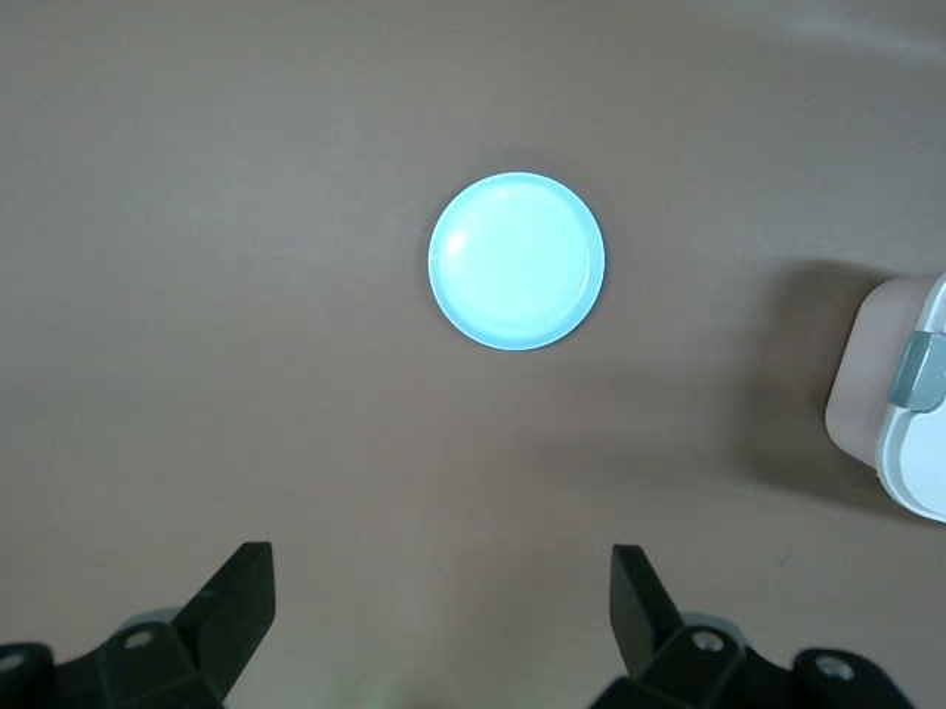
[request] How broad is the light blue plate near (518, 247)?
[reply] roughly 18.5 cm
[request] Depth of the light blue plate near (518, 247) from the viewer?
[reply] Approximately 61.4 cm.
